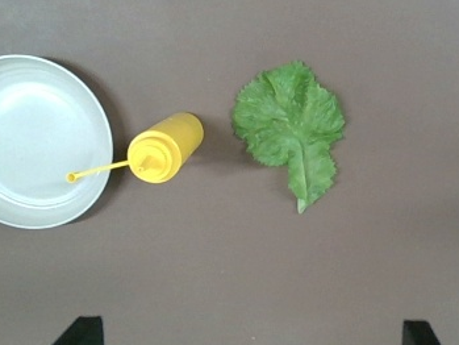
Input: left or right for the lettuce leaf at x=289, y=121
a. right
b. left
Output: a
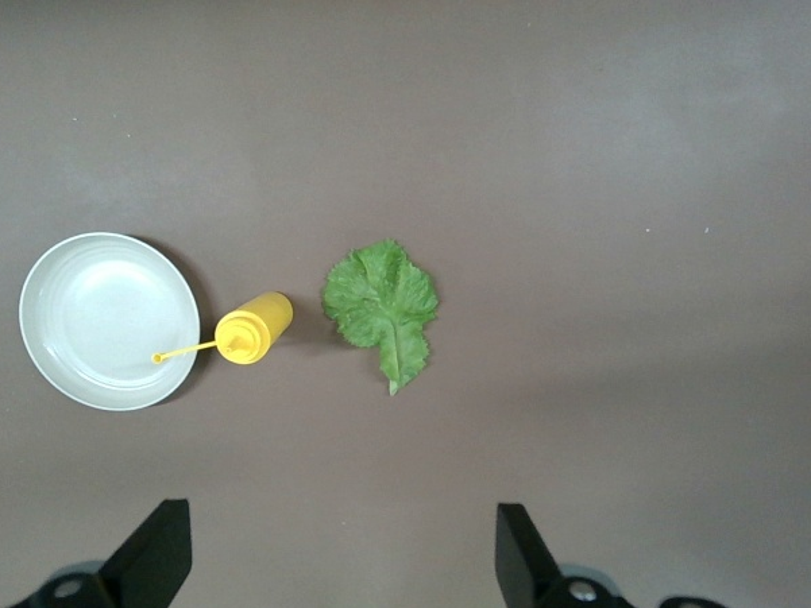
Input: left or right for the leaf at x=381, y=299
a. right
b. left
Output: a
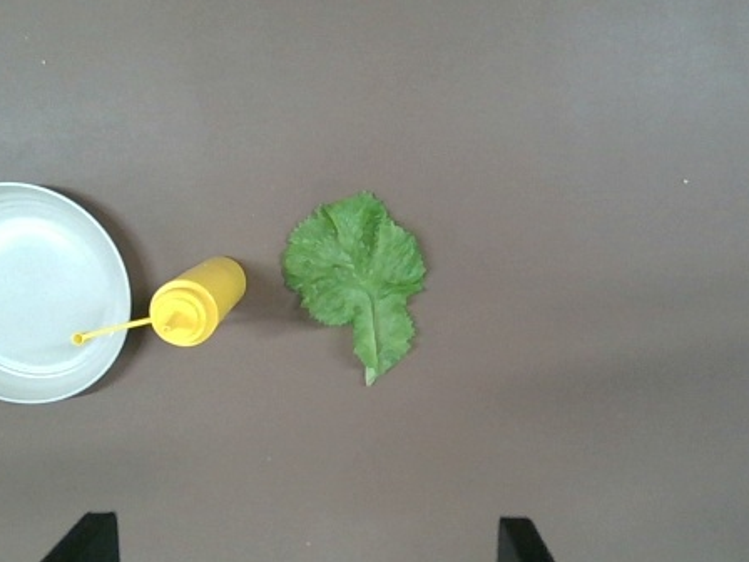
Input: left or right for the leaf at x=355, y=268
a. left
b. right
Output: b
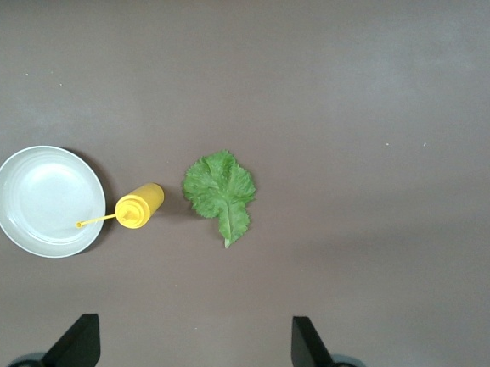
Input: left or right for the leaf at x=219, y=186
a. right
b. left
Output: a
